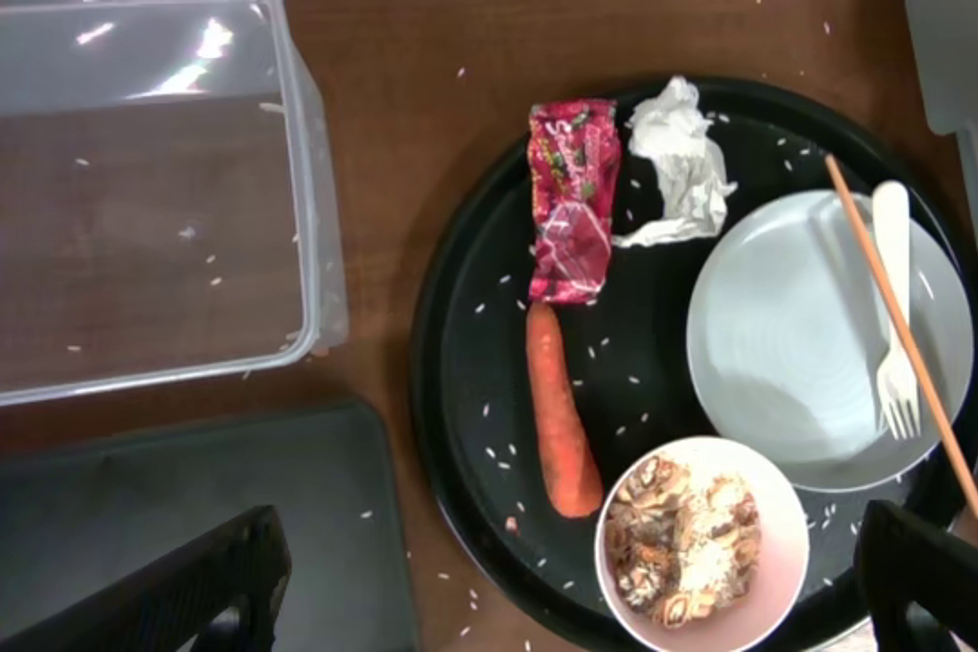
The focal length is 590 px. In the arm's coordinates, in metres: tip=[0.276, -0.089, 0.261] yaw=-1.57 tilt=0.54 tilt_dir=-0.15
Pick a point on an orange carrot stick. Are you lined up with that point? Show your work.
Orange carrot stick: pixel (562, 408)
Going straight down, the gripper lands at: (534, 419)
Gap right in the picture ≈ 0.015 m
Gap up in the picture ≈ 0.007 m
Picture right, in the arm's axes = (cos(yaw), sin(yaw)) = (cos(-1.57), sin(-1.57)) = (0.001, -1.000)
Picture up, in the arm's axes = (-sin(yaw), cos(yaw)) = (1.000, 0.001)
Move = gap right × picture right + gap up × picture up = 0.015 × (0.001, -1.000) + 0.007 × (1.000, 0.001) = (0.007, -0.015) m
New position = tip + move = (0.276, -0.089) + (0.007, -0.015) = (0.283, -0.104) m
Length of the move = √(0.007² + (-0.015)²) = 0.017 m
Lined up (within 0.02 m)? 0.017 < 0.02, so yes
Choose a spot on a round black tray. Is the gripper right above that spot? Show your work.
Round black tray: pixel (459, 364)
Going straight down, the gripper lands at: (534, 419)
Gap right in the picture ≈ -0.047 m
Gap up in the picture ≈ 0.031 m
Picture right, in the arm's axes = (cos(yaw), sin(yaw)) = (cos(-1.57), sin(-1.57)) = (0.001, -1.000)
Picture up, in the arm's axes = (-sin(yaw), cos(yaw)) = (1.000, 0.001)
Move = gap right × picture right + gap up × picture up = -0.047 × (0.001, -1.000) + 0.031 × (1.000, 0.001) = (0.031, 0.047) m
New position = tip + move = (0.276, -0.089) + (0.031, 0.047) = (0.307, -0.042) m
Length of the move = √(0.031² + 0.047²) = 0.056 m
Lined up (within 0.02 m)? 0.056 ≥ 0.02, so no
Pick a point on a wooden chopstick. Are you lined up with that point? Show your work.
Wooden chopstick: pixel (902, 326)
Going straight down, the gripper lands at: (534, 419)
Gap right in the picture ≈ 0.225 m
Gap up in the picture ≈ 0.057 m
Picture right, in the arm's axes = (cos(yaw), sin(yaw)) = (cos(-1.57), sin(-1.57)) = (0.001, -1.000)
Picture up, in the arm's axes = (-sin(yaw), cos(yaw)) = (1.000, 0.001)
Move = gap right × picture right + gap up × picture up = 0.225 × (0.001, -1.000) + 0.057 × (1.000, 0.001) = (0.057, -0.225) m
New position = tip + move = (0.276, -0.089) + (0.057, -0.225) = (0.333, -0.314) m
Length of the move = √(0.057² + (-0.225)²) = 0.232 m
Lined up (within 0.02 m)? 0.232 ≥ 0.02, so no
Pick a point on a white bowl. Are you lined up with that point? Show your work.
White bowl: pixel (779, 546)
Going straight down, the gripper lands at: (534, 419)
Gap right in the picture ≈ 0.143 m
Gap up in the picture ≈ -0.073 m
Picture right, in the arm's axes = (cos(yaw), sin(yaw)) = (cos(-1.57), sin(-1.57)) = (0.001, -1.000)
Picture up, in the arm's axes = (-sin(yaw), cos(yaw)) = (1.000, 0.001)
Move = gap right × picture right + gap up × picture up = 0.143 × (0.001, -1.000) + (-0.073) × (1.000, 0.001) = (-0.073, -0.143) m
New position = tip + move = (0.276, -0.089) + (-0.073, -0.143) = (0.203, -0.232) m
Length of the move = √((-0.073)² + (-0.143)²) = 0.161 m
Lined up (within 0.02 m)? 0.161 ≥ 0.02, so no
